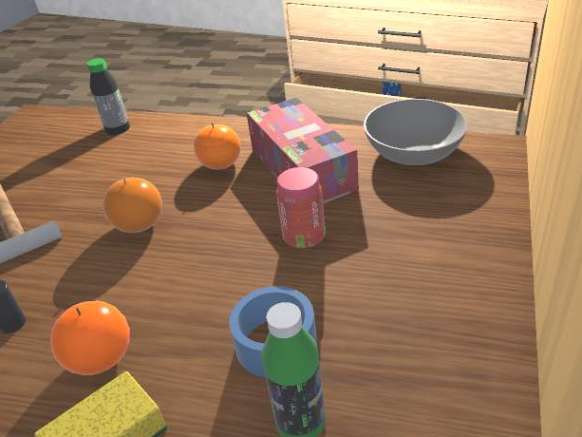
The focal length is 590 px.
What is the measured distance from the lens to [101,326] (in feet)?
2.16

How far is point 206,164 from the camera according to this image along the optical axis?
97.7 centimetres

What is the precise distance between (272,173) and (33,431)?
0.51 metres

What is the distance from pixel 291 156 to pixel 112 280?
30.5cm

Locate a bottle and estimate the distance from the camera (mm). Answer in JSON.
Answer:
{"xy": [292, 375], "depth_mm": 528}

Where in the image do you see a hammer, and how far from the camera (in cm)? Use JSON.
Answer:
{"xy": [6, 218], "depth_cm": 90.9}

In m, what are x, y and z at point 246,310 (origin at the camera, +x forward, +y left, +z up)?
(0.695, 0.052, -0.107)

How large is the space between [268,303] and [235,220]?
212 millimetres

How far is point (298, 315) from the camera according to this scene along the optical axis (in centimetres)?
51.3

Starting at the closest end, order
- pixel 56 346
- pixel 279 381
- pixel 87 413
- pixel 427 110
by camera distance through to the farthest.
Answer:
pixel 279 381 → pixel 87 413 → pixel 56 346 → pixel 427 110

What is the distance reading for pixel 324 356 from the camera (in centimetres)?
67.8

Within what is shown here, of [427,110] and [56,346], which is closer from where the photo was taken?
[56,346]

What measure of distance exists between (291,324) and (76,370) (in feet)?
0.95

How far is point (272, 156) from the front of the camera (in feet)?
3.11

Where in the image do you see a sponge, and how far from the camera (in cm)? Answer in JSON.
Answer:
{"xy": [104, 424], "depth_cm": 59.5}

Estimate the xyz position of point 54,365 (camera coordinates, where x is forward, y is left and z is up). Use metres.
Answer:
(0.713, 0.276, -0.172)

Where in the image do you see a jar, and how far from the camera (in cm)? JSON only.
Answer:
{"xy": [300, 207], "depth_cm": 77.4}

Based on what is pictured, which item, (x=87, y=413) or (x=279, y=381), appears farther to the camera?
(x=87, y=413)

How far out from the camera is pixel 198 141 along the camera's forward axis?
96.6 cm

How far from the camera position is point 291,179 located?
2.569ft

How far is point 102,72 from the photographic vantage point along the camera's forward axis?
1.06 m
